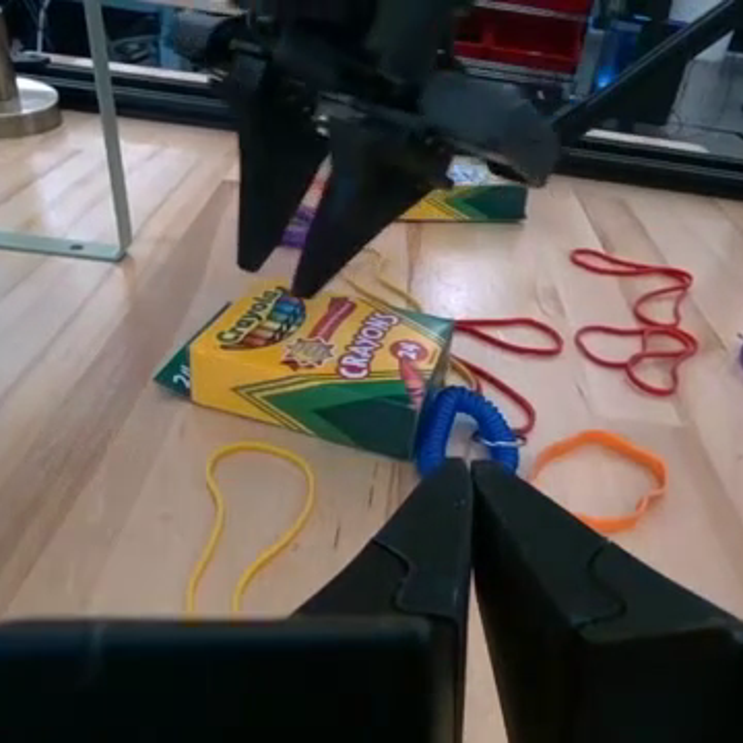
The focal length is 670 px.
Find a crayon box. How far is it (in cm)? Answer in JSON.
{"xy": [325, 364], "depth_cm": 26.4}
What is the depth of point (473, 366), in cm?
32.8
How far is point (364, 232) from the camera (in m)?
0.276
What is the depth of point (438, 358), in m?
0.274
